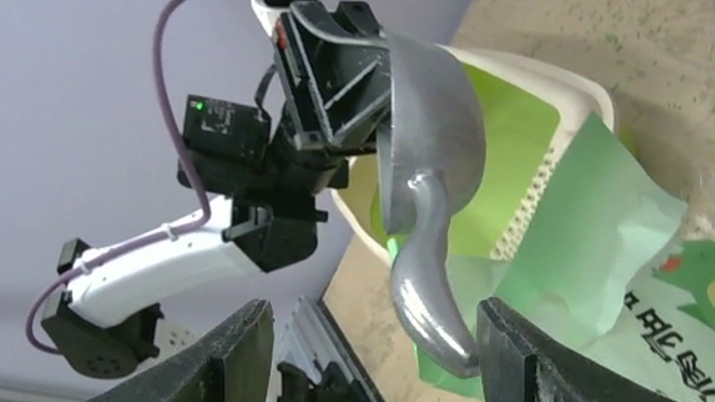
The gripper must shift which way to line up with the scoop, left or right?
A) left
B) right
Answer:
B
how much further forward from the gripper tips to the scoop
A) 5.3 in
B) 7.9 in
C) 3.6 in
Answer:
C
